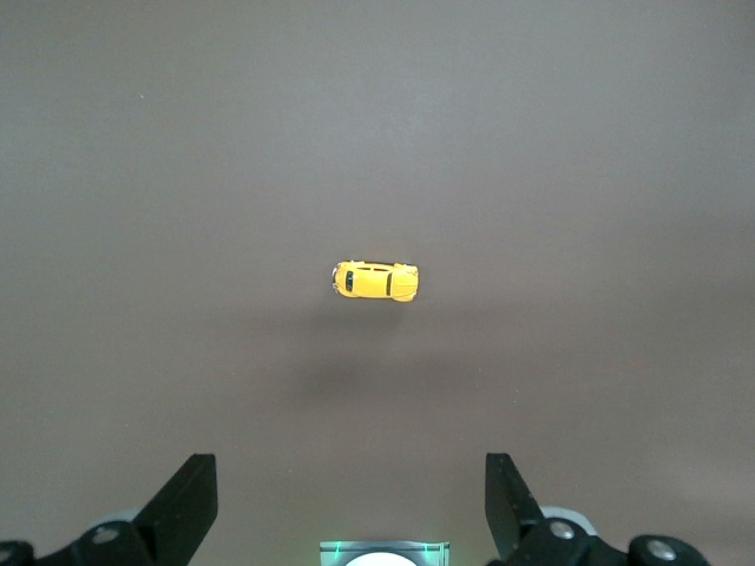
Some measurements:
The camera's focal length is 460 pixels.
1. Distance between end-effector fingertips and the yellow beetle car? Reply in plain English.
I'd put it at 0.412 m.
